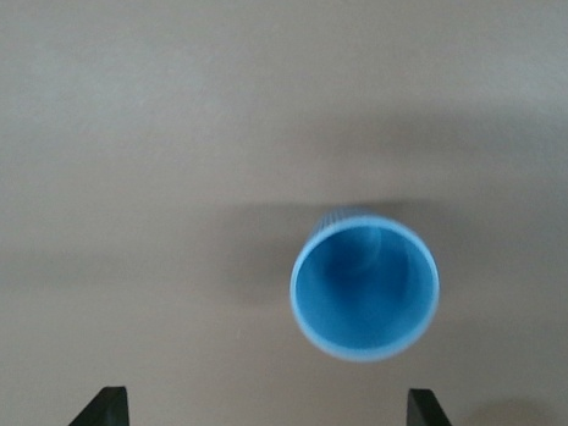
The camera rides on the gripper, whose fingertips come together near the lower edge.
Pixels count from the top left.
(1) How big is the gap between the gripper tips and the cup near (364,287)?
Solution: It measures 8.2 in.
